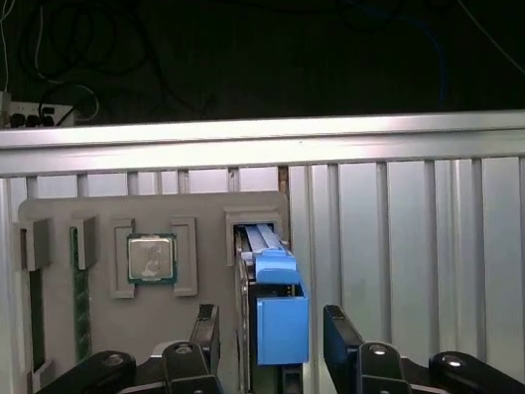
Which fits the blank to make this false, farther from or closer to: 'the shiny square chip @ (151, 256) is ___ the camera than the disk'?
A: closer to
B: farther from
Answer: A
If someone at the camera is told to take the leftmost of the two, which do they pick, the disk or the shiny square chip @ (151, 256)?
A: the shiny square chip
B: the disk
Answer: A
If the arm drove the camera straight at either of the shiny square chip @ (151, 256) or the disk at the same speed, which would leave more time to stop before impact?
A: the disk
B: the shiny square chip
Answer: B
